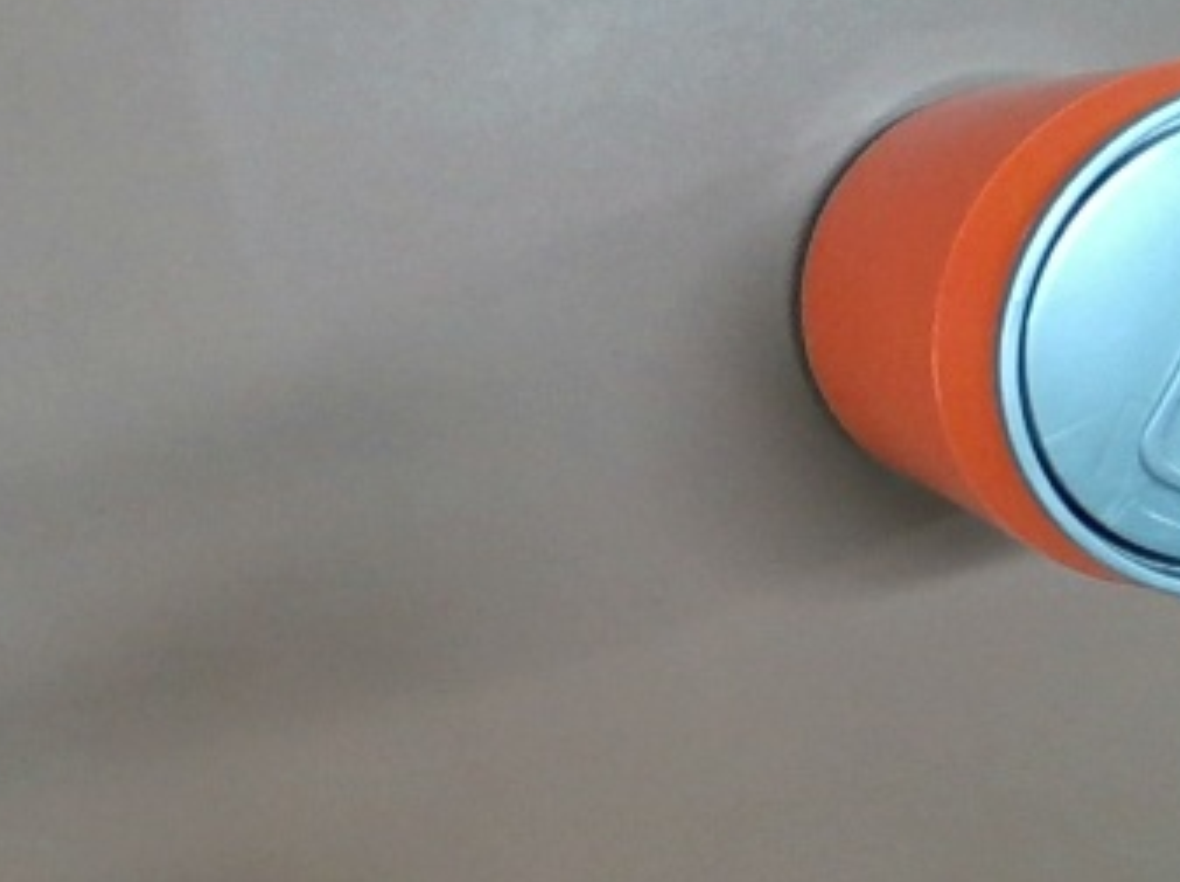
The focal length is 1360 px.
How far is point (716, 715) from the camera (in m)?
0.662
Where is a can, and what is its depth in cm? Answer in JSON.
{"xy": [1167, 316], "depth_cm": 41.4}
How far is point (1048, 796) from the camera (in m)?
0.666
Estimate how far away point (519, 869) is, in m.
0.682
